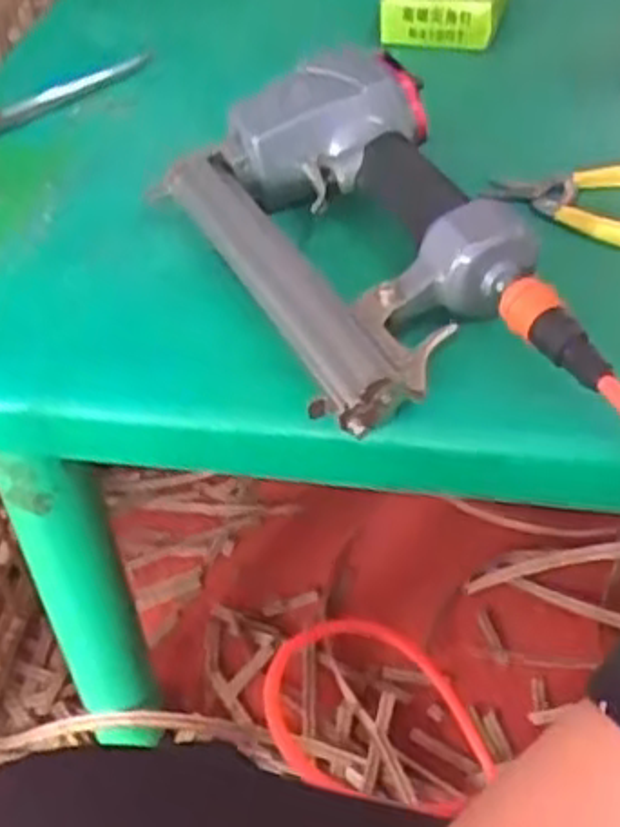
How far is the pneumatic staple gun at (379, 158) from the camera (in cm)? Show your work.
Endpoints: (370, 50), (593, 389)
True size ≈ 19.9 cm
Apparent size = √((593 - 370)² + (389 - 50)²) = 406 px
Focal length ≈ 1060 px
Depth = focal length · true size / apparent size = 1060 · 19.9 / 406 = 52.0 cm
